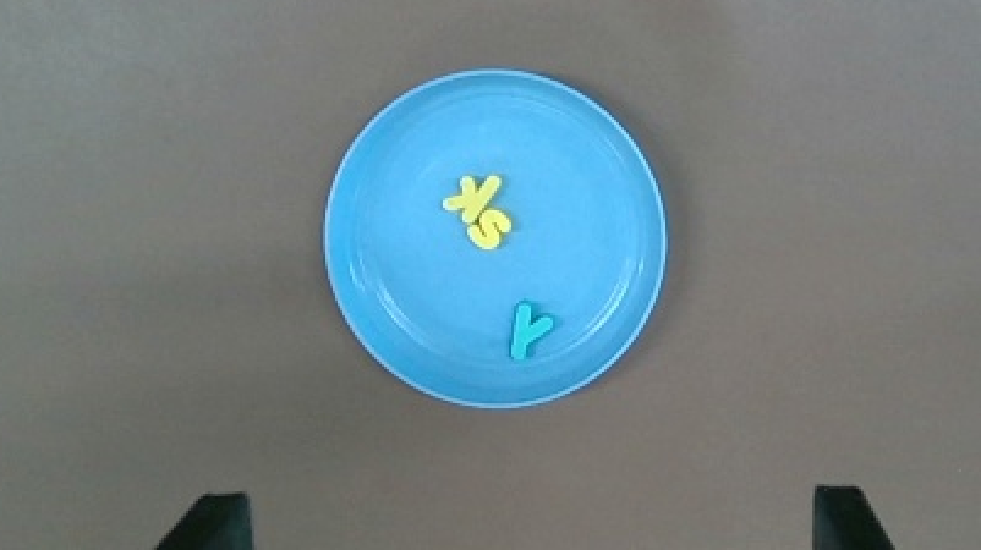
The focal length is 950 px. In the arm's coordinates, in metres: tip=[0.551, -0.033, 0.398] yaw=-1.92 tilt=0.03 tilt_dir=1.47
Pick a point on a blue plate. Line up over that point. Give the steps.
Blue plate: pixel (510, 323)
Spot straight below the gripper: (600, 191)
Error right in the image ≈ -0.055 m
Error up in the image ≈ -0.079 m
Image right, in the arm's axes = (cos(yaw), sin(yaw)) = (cos(-1.92), sin(-1.92)) = (-0.342, -0.940)
Image up, in the arm's axes = (-sin(yaw), cos(yaw)) = (0.940, -0.342)
Move = error right × image right + error up × image up = -0.055 × (-0.342, -0.940) + (-0.079) × (0.940, -0.342) = (-0.055, 0.079) m
New position = tip + move = (0.551, -0.033) + (-0.055, 0.079) = (0.496, 0.046) m
Length of the move = √((-0.055)² + 0.079²) = 0.096 m
Lined up to begin with (within 0.02 m)? 0.096 ≥ 0.02, so no
